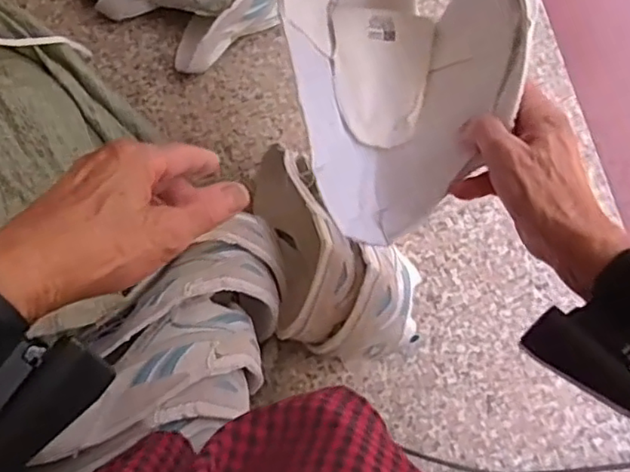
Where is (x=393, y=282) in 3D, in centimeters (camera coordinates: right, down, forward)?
(6.9, 3.9, 56.9)

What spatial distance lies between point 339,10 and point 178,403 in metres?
0.348

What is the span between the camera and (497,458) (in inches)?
25.84

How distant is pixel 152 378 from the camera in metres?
0.511

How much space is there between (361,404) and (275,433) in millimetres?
61

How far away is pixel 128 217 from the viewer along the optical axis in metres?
0.274

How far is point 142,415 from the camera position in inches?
19.41

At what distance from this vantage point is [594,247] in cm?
35.5

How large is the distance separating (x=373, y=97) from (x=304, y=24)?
3.05 inches

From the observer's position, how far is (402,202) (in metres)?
0.449

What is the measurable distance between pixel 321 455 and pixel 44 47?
0.467 meters

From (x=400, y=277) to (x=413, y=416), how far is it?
0.554 ft

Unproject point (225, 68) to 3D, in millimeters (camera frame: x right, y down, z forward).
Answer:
(-126, -233, 796)

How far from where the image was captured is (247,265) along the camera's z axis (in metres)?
0.567

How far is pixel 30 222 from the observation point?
253 millimetres

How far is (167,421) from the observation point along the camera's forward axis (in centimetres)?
48.6

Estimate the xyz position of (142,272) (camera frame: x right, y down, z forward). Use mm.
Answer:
(-81, 16, 277)

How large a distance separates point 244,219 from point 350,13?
227 mm
